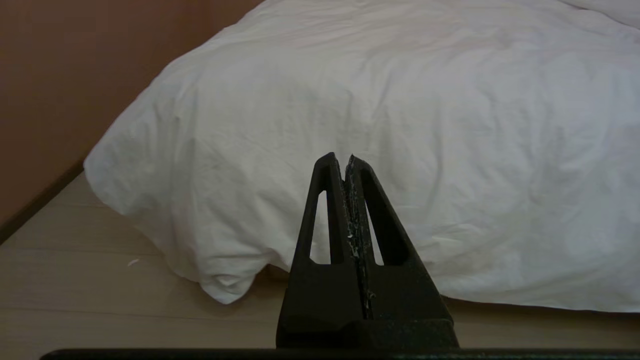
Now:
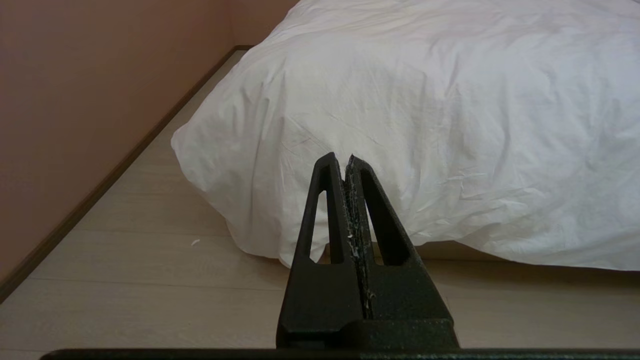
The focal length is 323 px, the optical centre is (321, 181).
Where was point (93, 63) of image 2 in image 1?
[30, 67]
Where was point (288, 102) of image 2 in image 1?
[200, 122]
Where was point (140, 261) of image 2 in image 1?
[67, 284]
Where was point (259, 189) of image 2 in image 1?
[176, 216]
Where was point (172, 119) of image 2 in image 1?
hidden
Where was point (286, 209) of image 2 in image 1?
[199, 240]
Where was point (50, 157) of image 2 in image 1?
out of view
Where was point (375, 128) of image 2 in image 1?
[295, 153]
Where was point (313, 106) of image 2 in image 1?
[226, 127]
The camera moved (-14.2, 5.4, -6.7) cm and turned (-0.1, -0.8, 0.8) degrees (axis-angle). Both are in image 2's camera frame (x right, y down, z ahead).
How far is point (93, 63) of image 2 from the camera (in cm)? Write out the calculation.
Same point in image 1: (30, 67)
Lens distortion: small
Corrected for the turn = (30, 67) rotated by (0.1, 0.8, -0.8) degrees = (36, 72)
Shift in x = 36 − 93 = -57 px
Pixels from centre = 36 − 321 = -285 px
Depth = (focal length × move right − pixels from centre × move ahead) ÷ shift = (323 × (-14.2) − (-285) × (-6.7)) ÷ (-57) = (-4586.6 − 1909.5) ÷ (-57) = -6496.1 ÷ (-57) = 114.0 cm
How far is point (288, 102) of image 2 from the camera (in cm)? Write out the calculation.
Same point in image 1: (200, 122)
Lens distortion: small
Corrected for the turn = (200, 122) rotated by (0.1, 0.8, -0.8) degrees = (204, 123)
Shift in x = 204 − 288 = -84 px
Pixels from centre = 204 − 321 = -117 px
Depth = (focal length × move right − pixels from centre × move ahead) ÷ shift = (323 × (-14.2) − (-117) × (-6.7)) ÷ (-84) = (-4586.6 − 783.9) ÷ (-84) = -5370.5 ÷ (-84) = 63.9 cm
